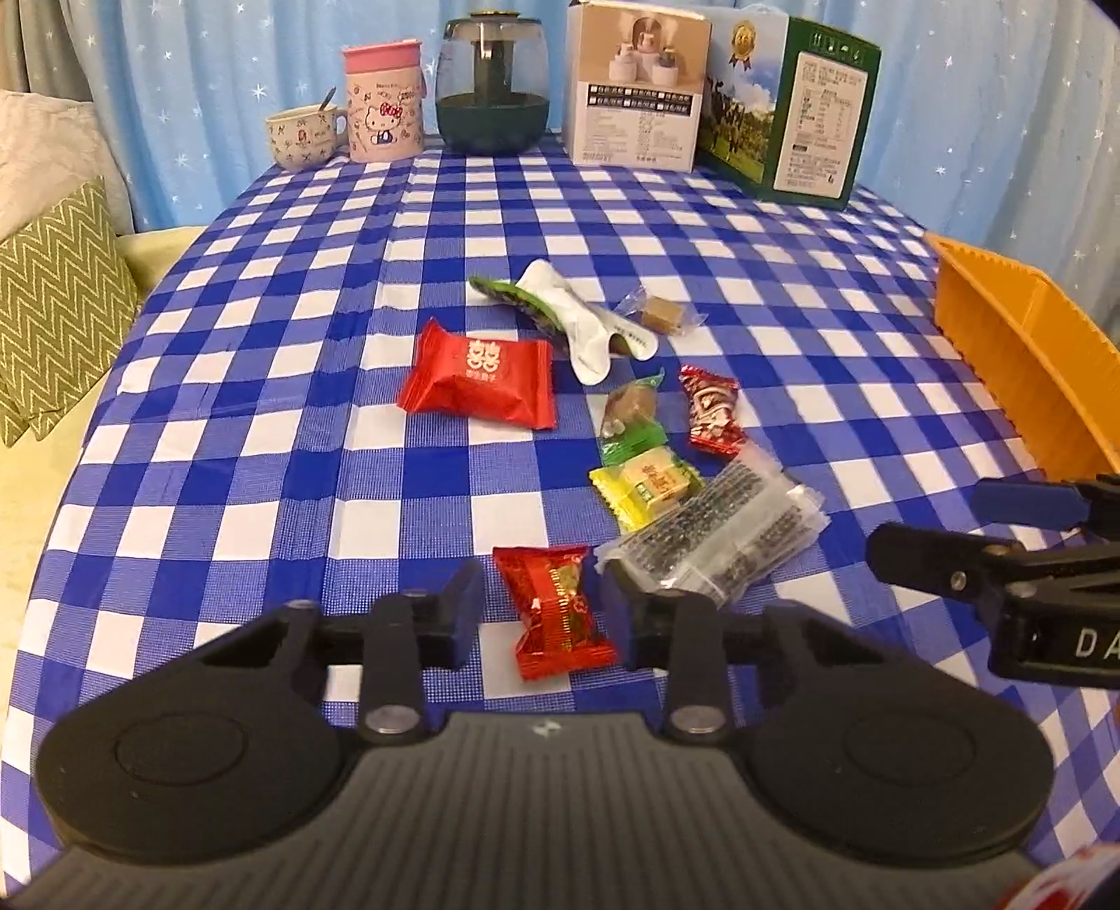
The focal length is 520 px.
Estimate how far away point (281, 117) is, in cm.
45.7
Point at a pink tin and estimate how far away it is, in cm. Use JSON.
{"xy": [386, 89], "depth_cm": 43.9}
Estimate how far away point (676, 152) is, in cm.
48.5
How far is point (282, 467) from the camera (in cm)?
20.8
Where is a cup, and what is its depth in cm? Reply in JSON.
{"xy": [305, 137], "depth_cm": 46.1}
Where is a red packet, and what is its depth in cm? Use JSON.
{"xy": [472, 377], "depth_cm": 21.9}
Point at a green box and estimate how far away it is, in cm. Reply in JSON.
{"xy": [787, 87], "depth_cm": 36.2}
